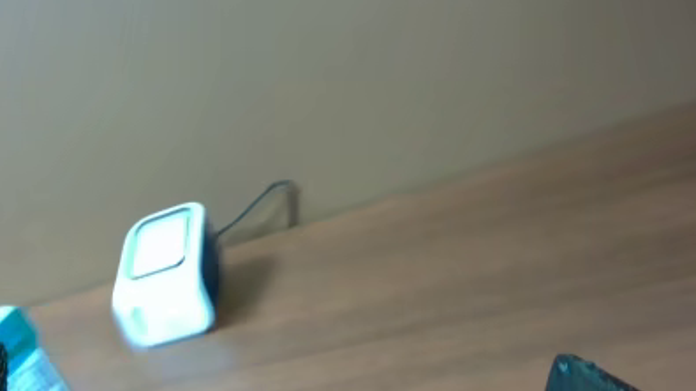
- Under 1 m from the camera, the spot at pixel (138, 125)?
- Yes
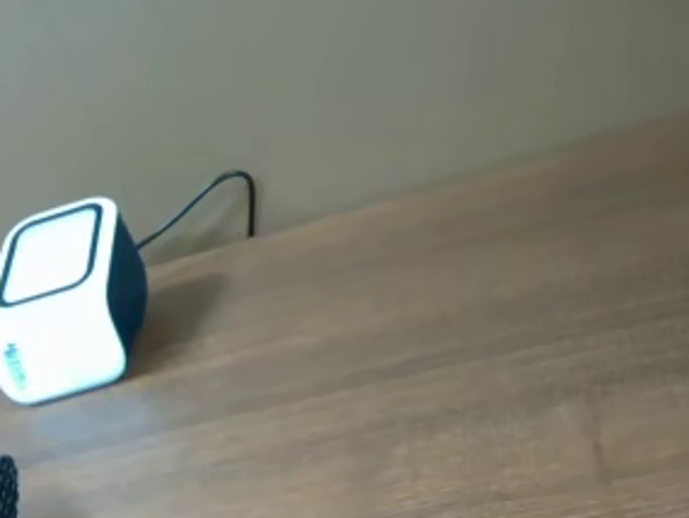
- Under 1 m from the camera, the spot at pixel (537, 49)?
- Yes
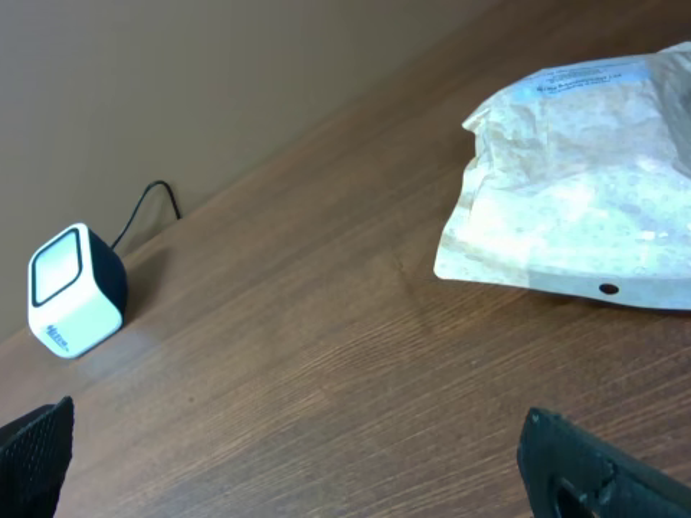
- Under 0.47 m from the camera, the spot at pixel (254, 371)?
- Yes
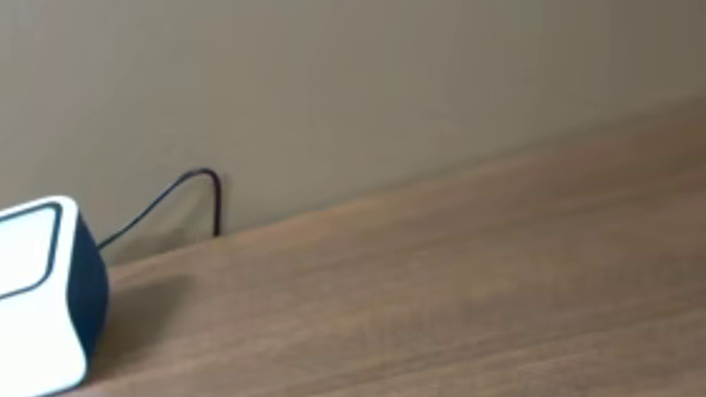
- Under 0.42 m from the camera, the spot at pixel (672, 86)?
- No
